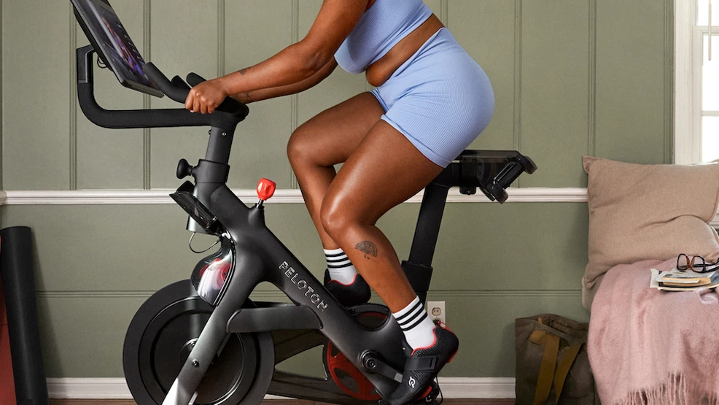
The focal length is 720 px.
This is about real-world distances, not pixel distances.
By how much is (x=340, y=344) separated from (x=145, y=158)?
122 centimetres

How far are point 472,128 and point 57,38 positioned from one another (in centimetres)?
171

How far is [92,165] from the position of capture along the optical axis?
2.74m

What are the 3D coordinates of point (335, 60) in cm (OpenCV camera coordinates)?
(-8, -48, 240)

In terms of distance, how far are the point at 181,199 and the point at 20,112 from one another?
116 centimetres

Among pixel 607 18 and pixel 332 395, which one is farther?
pixel 607 18

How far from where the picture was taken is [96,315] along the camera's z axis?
2.75m

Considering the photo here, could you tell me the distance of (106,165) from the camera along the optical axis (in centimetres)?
275

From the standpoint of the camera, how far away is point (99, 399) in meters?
2.72

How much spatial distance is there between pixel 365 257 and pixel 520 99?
1.26 m

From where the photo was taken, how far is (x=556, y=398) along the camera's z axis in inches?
99.7

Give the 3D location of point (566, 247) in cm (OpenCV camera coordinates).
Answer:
(82, 18, 293)

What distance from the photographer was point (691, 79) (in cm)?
301

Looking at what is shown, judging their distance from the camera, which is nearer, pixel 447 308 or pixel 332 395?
pixel 332 395

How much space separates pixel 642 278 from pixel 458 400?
2.83ft

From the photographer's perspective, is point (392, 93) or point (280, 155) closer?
point (392, 93)

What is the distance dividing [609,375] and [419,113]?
1053 millimetres

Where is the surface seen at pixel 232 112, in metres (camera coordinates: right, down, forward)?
(-0.34, -0.25, 1.92)

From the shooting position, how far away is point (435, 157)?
1.96 metres

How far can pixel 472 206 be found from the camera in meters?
2.88

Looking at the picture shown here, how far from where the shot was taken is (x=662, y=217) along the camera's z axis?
2.65m
